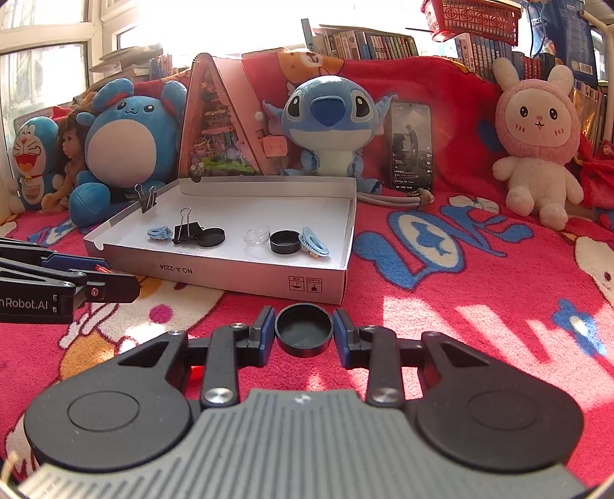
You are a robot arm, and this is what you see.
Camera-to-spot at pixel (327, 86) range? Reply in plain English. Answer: Somewhere near 366 mm.
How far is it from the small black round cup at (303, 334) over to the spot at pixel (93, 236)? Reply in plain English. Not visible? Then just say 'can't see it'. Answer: 301 mm
